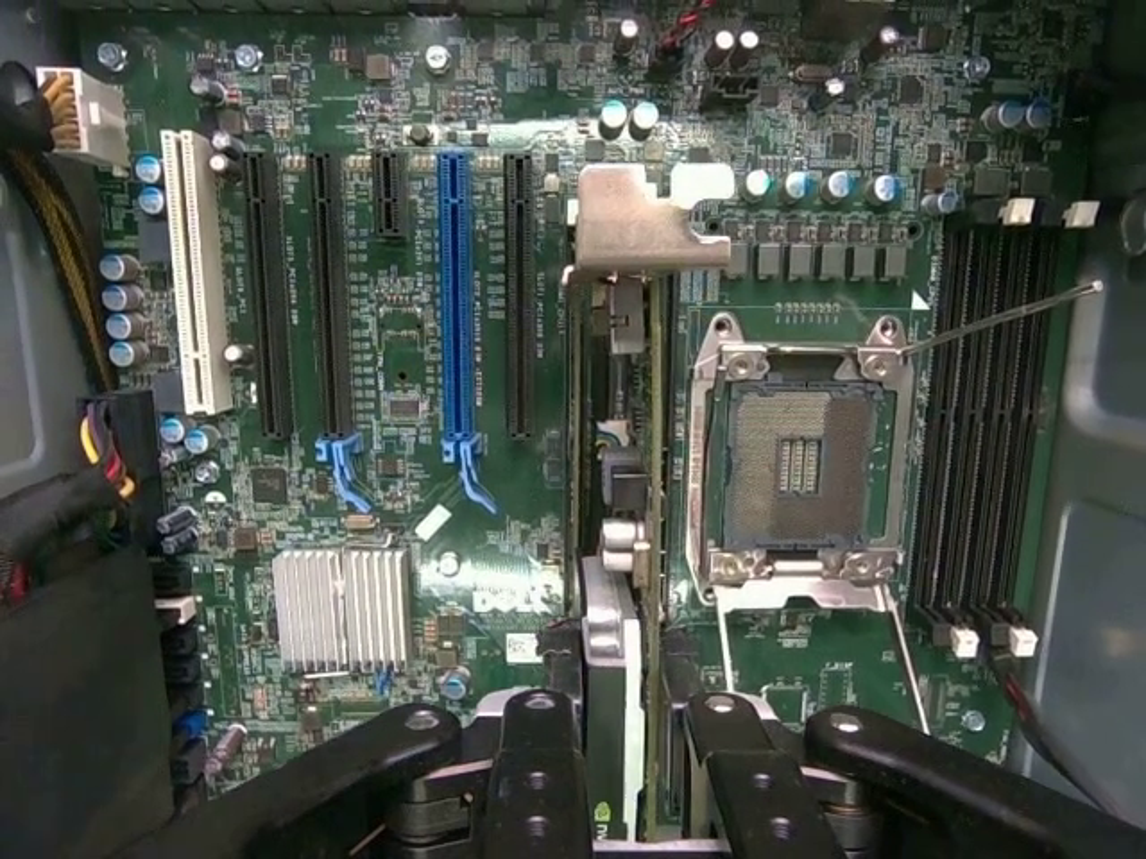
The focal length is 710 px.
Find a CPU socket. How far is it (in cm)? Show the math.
Location: (797, 425)
Edge pixels: (688, 460), (905, 465)
Apparent size = sqrt((905 - 688)^2 + (465 - 460)^2) = 217 px
Actual size: about 7.6 cm
Depth = focal length * actual size / apparent size = 710 * 7.6 / 217 = 24.9 cm
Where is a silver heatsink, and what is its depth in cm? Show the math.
Location: (341, 598)
Edge pixels: (275, 611), (408, 608)
Apparent size = sqrt((408 - 275)^2 + (611 - 608)^2) = 133 px
Actual size: about 4.5 cm
Depth = focal length * actual size / apparent size = 710 * 4.5 / 133 = 24.0 cm
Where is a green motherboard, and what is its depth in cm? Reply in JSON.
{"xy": [344, 102], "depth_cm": 22.1}
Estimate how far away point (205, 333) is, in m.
0.219
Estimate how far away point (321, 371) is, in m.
0.232
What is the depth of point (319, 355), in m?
0.232
